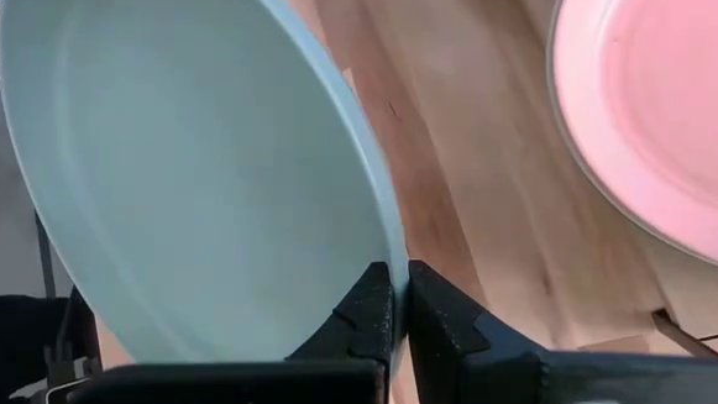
How far apart are the spot at pixel (378, 115) and the spot at pixel (71, 372) in real space, point to point? Answer in a sentence.
Answer: My estimate is 15.7 in.
is the spot at pixel (94, 248) further away than 10 in from cam
Answer: no
Which is closest to the camera between the spot at pixel (157, 161) and the spot at pixel (520, 113)? Tell me briefly.
Answer: Looks like the spot at pixel (157, 161).
